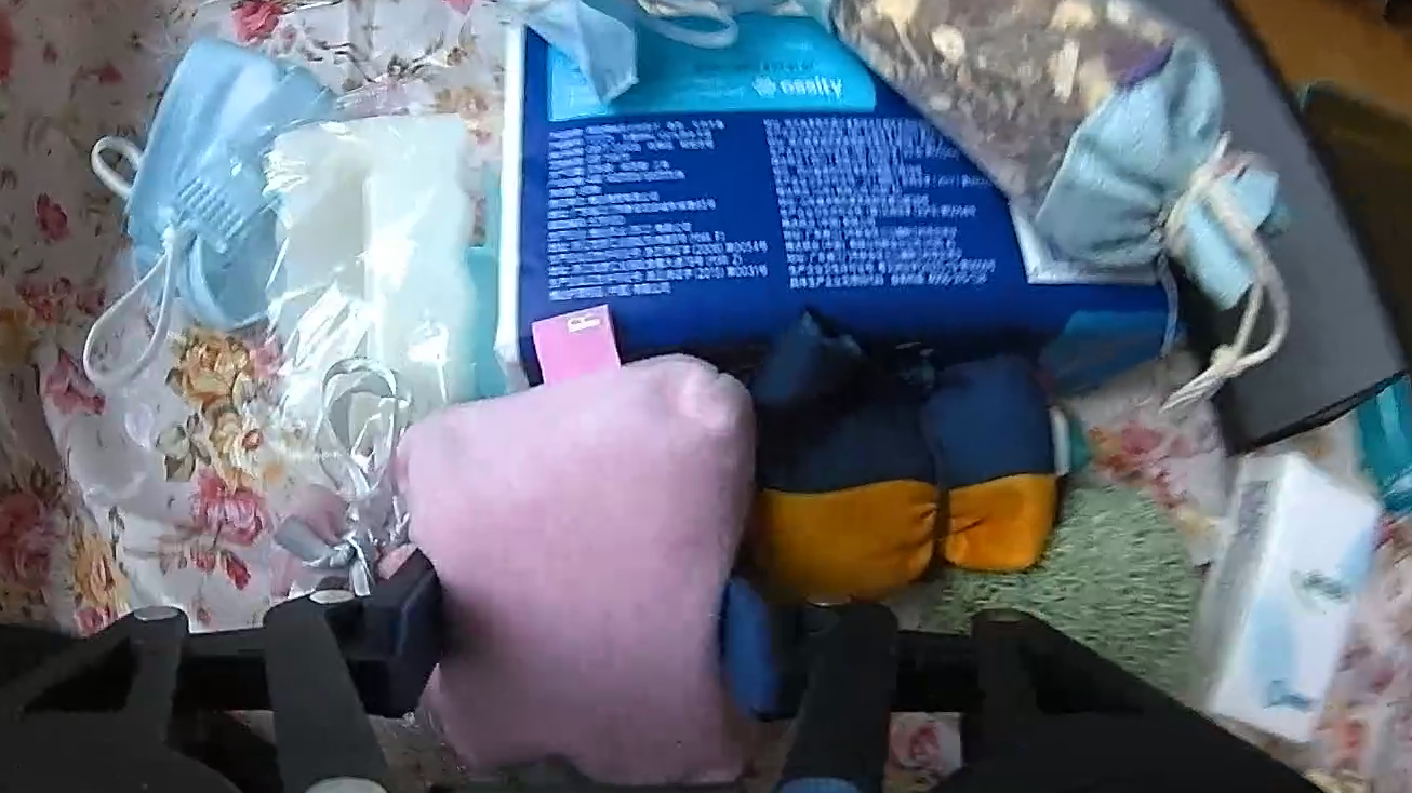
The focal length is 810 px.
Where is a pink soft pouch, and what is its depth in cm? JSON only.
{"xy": [576, 515], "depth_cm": 12.5}
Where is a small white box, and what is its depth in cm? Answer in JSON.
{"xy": [1261, 568], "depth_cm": 14.5}
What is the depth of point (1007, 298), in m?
0.15
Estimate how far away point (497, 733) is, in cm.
12.7
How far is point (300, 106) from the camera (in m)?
0.20
